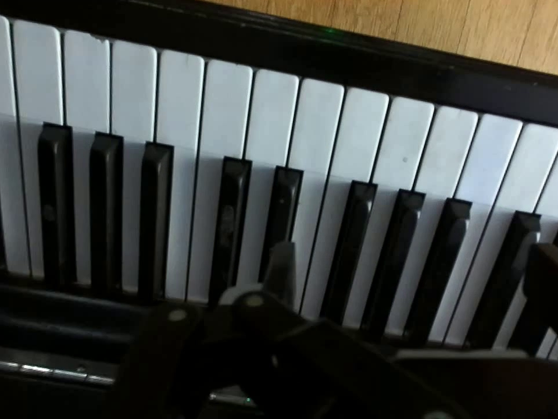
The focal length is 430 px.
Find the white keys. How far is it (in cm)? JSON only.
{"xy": [269, 116], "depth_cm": 22.3}
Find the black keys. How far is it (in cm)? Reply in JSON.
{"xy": [349, 250], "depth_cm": 24.7}
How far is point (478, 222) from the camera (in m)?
0.24
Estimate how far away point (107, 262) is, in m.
0.25
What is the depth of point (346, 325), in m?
0.27
